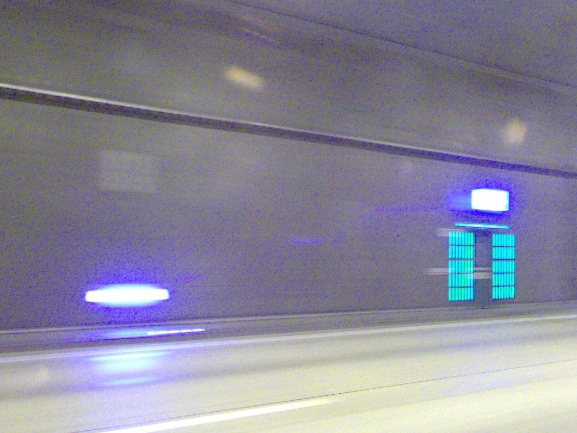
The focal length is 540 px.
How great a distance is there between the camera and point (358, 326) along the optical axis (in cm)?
1055

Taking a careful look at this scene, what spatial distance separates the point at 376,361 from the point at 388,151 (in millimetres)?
7164

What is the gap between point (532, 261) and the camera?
16.5 metres

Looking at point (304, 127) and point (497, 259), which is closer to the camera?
point (304, 127)

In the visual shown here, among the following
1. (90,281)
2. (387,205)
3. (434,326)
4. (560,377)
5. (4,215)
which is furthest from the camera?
(387,205)

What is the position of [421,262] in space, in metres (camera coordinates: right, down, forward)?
(3.39, 1.16, 13.93)

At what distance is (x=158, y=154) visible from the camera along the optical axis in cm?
1007

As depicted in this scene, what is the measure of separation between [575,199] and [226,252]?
42.4ft

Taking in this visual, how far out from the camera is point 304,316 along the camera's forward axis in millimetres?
11049

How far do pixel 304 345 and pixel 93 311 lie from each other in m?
3.78

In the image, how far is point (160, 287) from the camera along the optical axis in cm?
995

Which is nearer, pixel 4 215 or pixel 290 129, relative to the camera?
pixel 4 215

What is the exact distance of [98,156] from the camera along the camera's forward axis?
9.45m

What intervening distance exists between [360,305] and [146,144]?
611 cm

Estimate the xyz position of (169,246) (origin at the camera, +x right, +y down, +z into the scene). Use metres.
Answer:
(-2.27, 0.55, 10.07)

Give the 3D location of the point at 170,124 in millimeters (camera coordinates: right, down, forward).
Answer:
(-2277, -1684, 10260)

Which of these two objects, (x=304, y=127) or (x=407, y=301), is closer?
(x=304, y=127)

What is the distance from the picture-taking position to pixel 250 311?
431 inches

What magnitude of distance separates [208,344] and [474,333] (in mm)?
5096

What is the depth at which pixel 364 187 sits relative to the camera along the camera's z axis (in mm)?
12928

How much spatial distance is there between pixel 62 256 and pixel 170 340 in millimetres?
2348

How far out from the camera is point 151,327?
29.4 feet

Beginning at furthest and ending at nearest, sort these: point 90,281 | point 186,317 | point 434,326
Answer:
point 434,326
point 186,317
point 90,281
